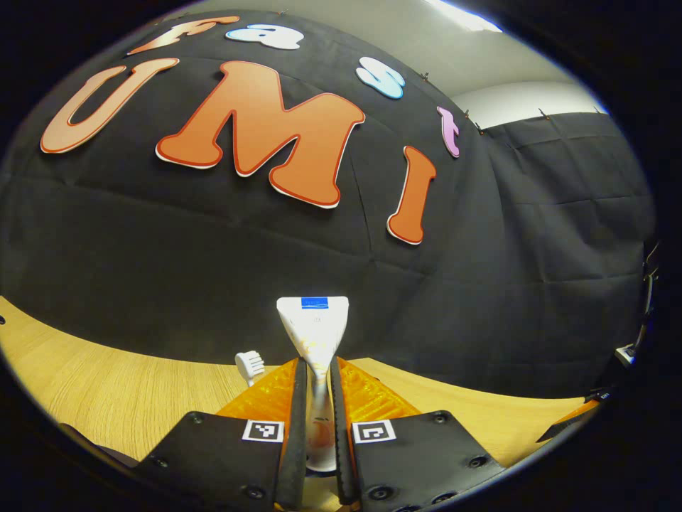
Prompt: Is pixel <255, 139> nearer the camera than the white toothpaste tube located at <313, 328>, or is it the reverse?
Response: The white toothpaste tube located at <313, 328>.

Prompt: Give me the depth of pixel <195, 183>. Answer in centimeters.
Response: 30.5 cm.

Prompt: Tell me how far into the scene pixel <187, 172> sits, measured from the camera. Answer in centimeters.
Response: 29.3 cm.

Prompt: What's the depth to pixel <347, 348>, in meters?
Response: 0.542 m.

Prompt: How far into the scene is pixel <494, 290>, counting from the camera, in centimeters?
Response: 84.8 cm.

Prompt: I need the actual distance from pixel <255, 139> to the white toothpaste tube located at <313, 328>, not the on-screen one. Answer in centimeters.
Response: 39.9 cm.

